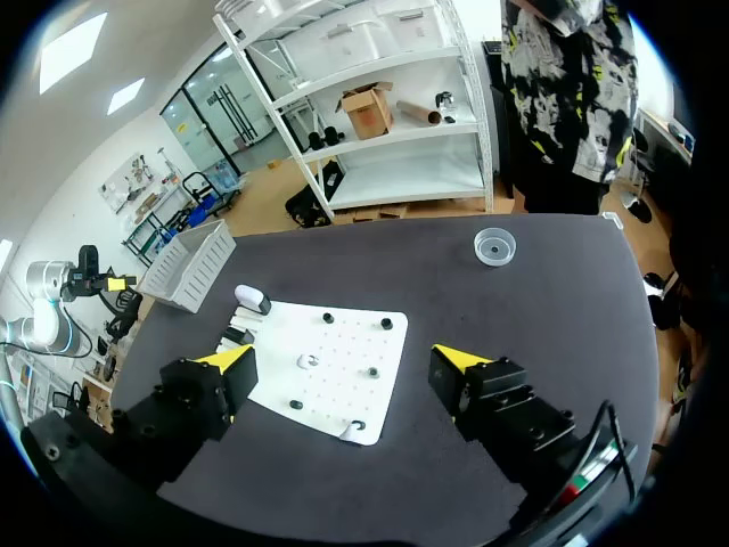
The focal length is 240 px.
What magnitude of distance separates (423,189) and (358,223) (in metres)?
1.167

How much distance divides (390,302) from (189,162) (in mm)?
4632

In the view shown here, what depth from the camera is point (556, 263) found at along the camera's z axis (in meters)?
0.239

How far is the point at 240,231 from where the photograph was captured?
2.343 metres

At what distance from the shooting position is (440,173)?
4.845ft

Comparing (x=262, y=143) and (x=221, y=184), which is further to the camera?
(x=262, y=143)

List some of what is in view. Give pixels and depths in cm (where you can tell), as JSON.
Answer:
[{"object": "small clear dish", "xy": [496, 244]}, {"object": "board", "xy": [376, 343], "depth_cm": 27.4}]

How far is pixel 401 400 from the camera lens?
8.77 inches

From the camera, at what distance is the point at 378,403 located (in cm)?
22.5

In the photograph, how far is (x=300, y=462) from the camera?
0.671ft

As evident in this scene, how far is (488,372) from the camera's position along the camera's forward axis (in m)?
0.065

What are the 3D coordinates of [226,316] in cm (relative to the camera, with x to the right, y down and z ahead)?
(-23.9, 9.7, 41.4)

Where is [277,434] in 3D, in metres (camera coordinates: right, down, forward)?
(-0.091, 0.210, 0.236)

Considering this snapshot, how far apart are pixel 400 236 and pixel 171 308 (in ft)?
2.034

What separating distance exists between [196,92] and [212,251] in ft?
12.791

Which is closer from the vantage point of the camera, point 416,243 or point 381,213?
point 416,243

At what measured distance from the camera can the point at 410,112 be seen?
1174mm
